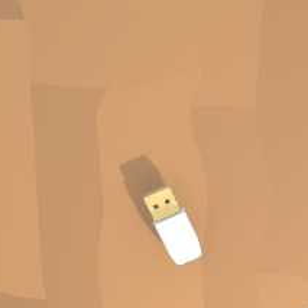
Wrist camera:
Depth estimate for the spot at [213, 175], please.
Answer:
32.2 centimetres
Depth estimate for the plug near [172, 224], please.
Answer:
31.7 centimetres
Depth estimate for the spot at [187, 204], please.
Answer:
32.6 centimetres
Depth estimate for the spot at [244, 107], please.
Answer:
31.4 centimetres
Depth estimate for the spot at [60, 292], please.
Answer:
33.7 centimetres
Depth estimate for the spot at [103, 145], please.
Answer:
31.6 centimetres
